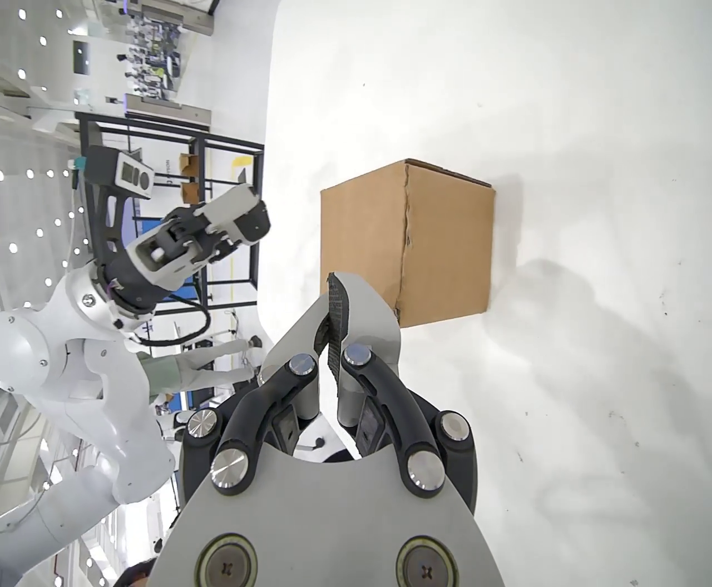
Of the spot at 82,353 and the spot at 376,185, the one farther from the camera is the spot at 82,353.
In terms of distance to the camera, between the spot at 146,282 and the carton at 413,244 the larger belongs to the spot at 146,282.
The carton at 413,244 lies at a distance from the spot at 82,353 of about 32 centimeters.
